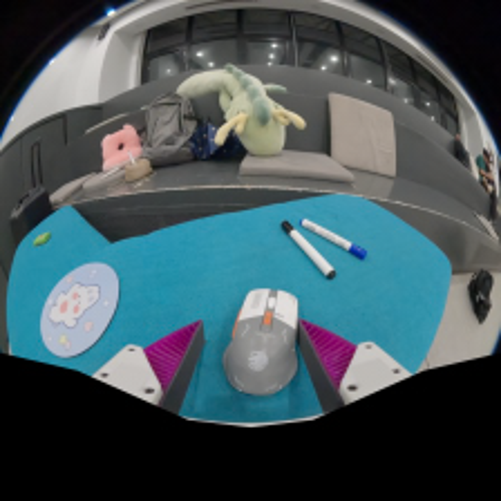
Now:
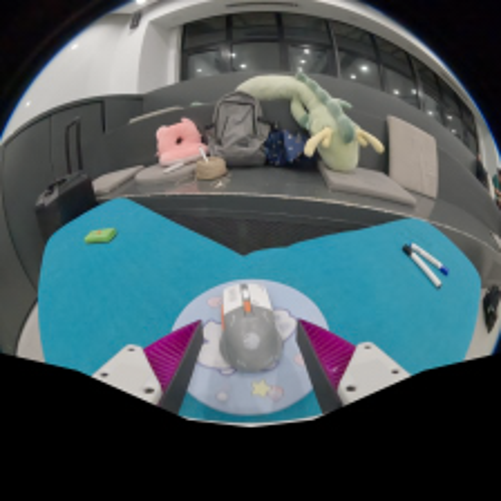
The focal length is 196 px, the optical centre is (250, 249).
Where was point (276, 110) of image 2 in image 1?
[206, 105]
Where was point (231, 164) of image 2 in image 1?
[159, 163]
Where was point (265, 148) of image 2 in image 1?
[190, 144]
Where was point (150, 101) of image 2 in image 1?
[108, 109]
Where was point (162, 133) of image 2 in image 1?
[106, 141]
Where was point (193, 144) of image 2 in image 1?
[132, 148]
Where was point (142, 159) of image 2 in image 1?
[95, 167]
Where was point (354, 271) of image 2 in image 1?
[188, 254]
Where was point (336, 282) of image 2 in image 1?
[159, 265]
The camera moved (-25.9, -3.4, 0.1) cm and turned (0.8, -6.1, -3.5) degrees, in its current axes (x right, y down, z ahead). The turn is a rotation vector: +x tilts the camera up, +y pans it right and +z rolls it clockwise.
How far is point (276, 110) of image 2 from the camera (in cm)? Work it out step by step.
Same point in image 1: (206, 105)
Lens distortion: too large to triangulate
Estimated depth ≈ 91.5 cm
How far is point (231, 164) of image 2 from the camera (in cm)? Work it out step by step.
Same point in image 1: (159, 163)
Lens distortion: too large to triangulate
Estimated depth ≈ 96.2 cm
